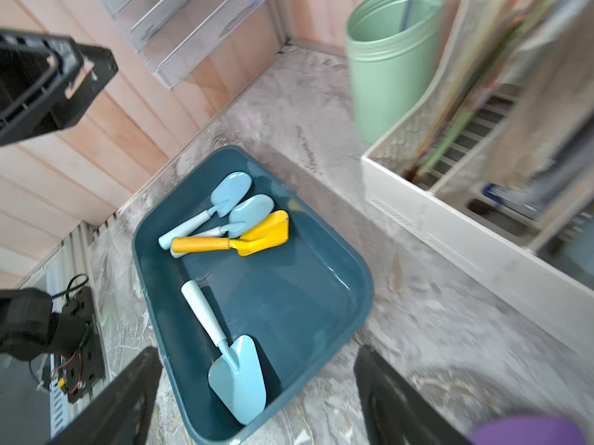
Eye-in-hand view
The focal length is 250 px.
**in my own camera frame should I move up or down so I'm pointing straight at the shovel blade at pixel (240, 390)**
down

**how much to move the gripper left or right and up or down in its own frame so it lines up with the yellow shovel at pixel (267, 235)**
0.7 centimetres right and 9.7 centimetres down

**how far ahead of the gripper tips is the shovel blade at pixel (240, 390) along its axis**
around 12.6 centimetres

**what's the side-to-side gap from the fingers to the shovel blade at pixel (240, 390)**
2.7 centimetres left

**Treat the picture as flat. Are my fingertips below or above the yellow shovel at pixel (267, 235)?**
below

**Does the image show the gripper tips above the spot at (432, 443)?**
yes

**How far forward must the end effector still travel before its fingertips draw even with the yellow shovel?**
around 25.8 centimetres

